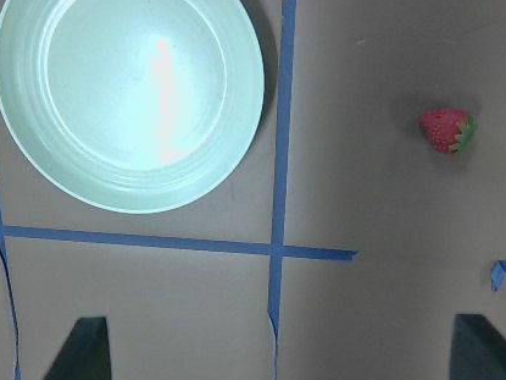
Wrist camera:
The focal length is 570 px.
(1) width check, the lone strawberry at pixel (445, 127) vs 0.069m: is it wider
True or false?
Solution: false
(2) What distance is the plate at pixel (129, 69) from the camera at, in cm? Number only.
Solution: 41.4
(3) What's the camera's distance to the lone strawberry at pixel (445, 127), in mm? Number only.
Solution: 380
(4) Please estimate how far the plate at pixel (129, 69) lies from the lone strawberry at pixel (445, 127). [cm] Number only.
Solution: 22.4
